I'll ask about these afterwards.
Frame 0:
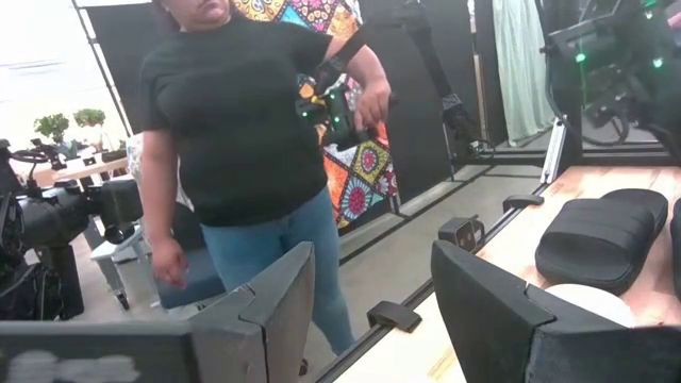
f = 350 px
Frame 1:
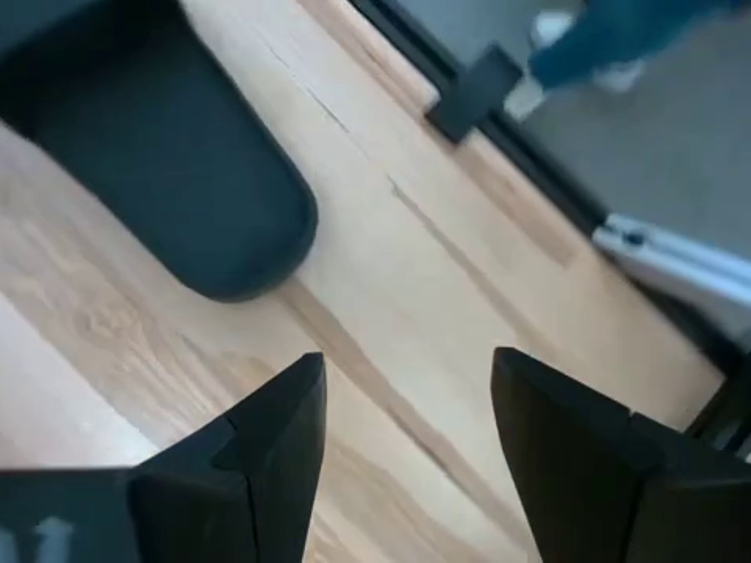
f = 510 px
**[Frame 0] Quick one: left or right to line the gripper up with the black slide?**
right

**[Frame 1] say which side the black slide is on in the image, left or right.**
left

